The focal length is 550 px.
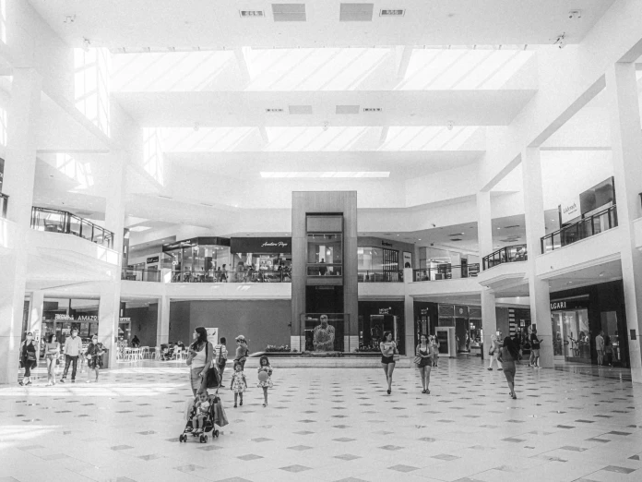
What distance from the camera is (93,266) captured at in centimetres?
2132

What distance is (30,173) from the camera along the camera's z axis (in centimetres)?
1602

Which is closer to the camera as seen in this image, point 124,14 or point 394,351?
point 394,351

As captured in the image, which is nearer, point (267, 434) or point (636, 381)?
point (267, 434)

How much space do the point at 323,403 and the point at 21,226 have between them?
10.5m

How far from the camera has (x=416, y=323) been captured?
36837 mm

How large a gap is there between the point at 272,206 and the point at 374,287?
830 cm

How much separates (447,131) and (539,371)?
13.8m

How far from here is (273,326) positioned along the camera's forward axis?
36.1 meters

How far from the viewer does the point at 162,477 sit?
17.0 feet

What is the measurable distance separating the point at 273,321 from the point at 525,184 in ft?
62.6

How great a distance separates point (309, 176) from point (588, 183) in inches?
635

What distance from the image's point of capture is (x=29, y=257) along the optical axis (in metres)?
17.3

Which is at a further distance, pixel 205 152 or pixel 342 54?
pixel 205 152

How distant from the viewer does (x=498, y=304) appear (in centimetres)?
3989

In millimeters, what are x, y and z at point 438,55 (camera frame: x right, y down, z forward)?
(4632, -7281, 21465)

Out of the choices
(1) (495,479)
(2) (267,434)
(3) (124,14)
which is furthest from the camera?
(3) (124,14)

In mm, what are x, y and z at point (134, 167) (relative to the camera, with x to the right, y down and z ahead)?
(-8605, -3380, 25284)

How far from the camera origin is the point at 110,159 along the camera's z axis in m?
23.9

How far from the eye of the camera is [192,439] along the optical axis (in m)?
7.07

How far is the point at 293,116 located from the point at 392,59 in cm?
524

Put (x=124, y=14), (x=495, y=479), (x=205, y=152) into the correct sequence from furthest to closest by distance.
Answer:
(x=205, y=152)
(x=124, y=14)
(x=495, y=479)

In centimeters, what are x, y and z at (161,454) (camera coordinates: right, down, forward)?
(-179, 241, 618)
